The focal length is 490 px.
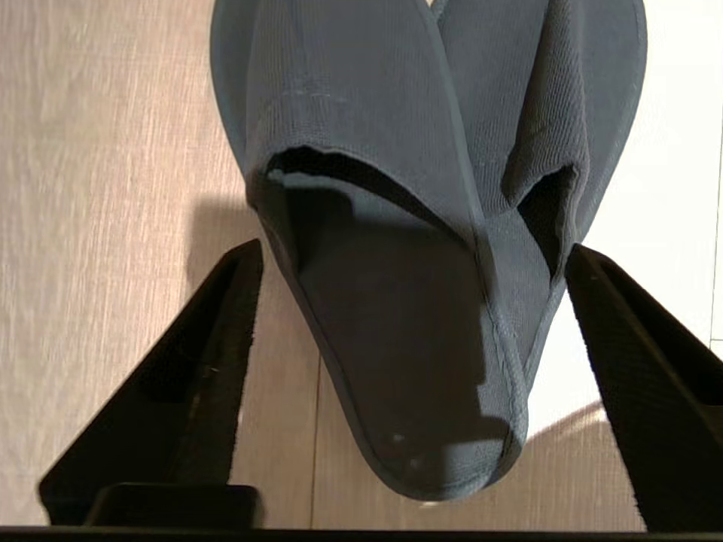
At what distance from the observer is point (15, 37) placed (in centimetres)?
22.5

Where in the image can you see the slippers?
[423, 188]

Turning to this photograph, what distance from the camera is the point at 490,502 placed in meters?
0.24

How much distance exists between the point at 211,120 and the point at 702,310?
25.5 cm

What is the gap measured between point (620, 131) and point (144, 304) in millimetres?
245

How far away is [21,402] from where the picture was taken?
0.757 ft

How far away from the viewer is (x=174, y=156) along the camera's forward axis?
0.748 ft

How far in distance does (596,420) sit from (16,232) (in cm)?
28.9

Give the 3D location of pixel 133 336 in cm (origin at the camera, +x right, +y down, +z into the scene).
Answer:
(-10.7, 3.1, 23.1)

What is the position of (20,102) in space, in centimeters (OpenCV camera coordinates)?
(-15.6, -7.7, 22.6)

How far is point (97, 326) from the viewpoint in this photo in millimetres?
230

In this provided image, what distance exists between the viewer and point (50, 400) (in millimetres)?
232

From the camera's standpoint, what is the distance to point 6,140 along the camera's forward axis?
0.742ft

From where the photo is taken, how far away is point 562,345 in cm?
23.2

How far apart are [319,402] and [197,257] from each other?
0.297ft
